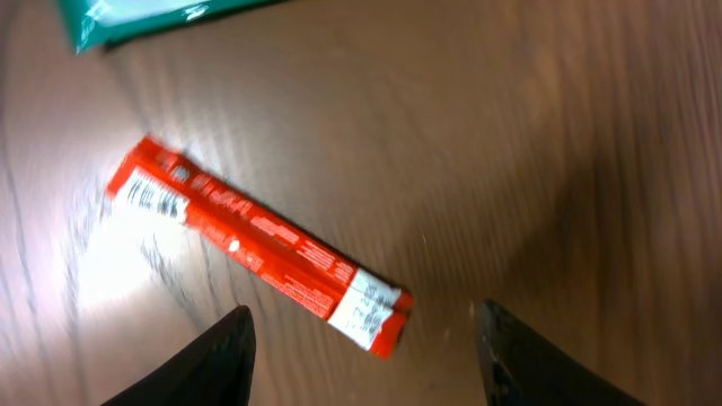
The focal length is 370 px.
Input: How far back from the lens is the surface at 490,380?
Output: Roughly 0.084 m from the viewpoint.
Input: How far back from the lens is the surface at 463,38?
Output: Roughly 0.180 m from the viewpoint.
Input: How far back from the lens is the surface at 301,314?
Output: Roughly 0.187 m from the viewpoint.
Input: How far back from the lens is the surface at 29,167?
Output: Roughly 0.178 m from the viewpoint.
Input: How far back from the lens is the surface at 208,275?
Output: Roughly 0.184 m from the viewpoint.
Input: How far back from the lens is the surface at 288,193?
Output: Roughly 0.183 m from the viewpoint.
